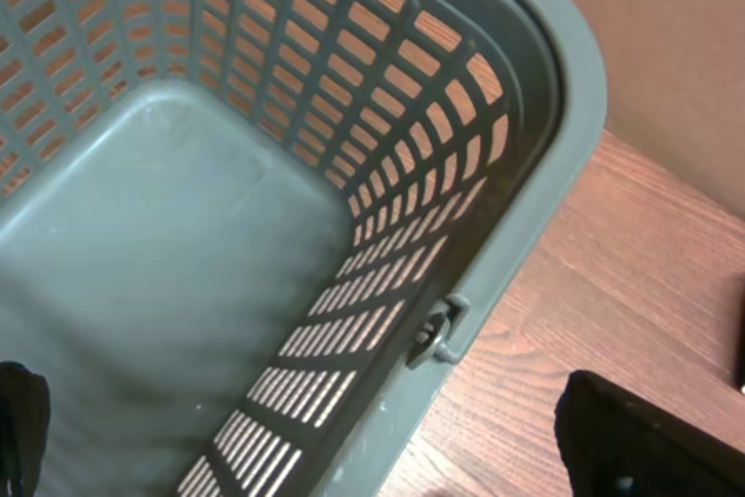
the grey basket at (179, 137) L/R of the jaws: left
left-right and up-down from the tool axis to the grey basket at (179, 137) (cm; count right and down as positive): (-10.1, 8.2)
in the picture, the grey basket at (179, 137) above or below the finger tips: above
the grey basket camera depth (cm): 46.4
